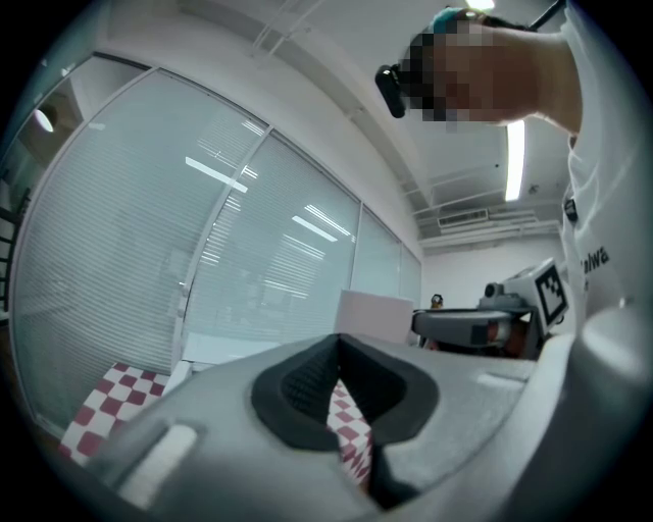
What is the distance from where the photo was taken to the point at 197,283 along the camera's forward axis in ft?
2.203

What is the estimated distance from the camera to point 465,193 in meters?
2.380

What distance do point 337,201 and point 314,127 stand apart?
35.47 inches

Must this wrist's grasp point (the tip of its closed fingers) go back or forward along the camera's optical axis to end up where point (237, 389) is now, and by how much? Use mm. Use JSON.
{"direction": "back", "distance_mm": 63}

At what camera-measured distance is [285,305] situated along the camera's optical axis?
1028 millimetres

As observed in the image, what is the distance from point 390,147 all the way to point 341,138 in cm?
110.4

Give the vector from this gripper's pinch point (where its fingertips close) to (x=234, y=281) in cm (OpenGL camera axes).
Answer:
(-56.3, -7.3, -70.6)

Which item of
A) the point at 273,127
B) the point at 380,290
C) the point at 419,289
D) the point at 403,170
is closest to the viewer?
the point at 273,127

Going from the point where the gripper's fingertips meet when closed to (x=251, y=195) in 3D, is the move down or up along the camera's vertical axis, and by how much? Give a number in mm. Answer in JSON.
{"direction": "up", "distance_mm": 493}

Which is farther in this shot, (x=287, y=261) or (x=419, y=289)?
(x=419, y=289)

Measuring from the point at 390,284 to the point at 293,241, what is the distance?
1594mm

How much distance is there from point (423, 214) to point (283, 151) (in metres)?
3.436

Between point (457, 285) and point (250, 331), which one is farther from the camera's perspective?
point (457, 285)

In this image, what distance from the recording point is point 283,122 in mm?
1118

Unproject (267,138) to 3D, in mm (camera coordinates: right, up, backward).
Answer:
(-500, 1007, -1018)

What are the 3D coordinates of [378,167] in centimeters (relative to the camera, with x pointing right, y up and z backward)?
(81.7, 154.5, -226.7)

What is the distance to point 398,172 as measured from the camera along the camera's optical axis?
2644 mm

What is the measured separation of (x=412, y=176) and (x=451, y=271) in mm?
2257

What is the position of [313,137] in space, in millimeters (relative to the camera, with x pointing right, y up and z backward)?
(-159, 1304, -1364)

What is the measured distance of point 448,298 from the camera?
9.145ft

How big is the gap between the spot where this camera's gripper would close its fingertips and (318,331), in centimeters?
121.4

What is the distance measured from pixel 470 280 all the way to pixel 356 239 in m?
3.005

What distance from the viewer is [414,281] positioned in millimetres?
2879

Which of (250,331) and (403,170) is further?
(403,170)

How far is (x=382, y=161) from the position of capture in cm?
243.1

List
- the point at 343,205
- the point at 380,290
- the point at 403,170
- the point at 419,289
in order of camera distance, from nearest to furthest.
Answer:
the point at 343,205, the point at 380,290, the point at 403,170, the point at 419,289

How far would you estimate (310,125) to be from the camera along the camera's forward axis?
4.417ft
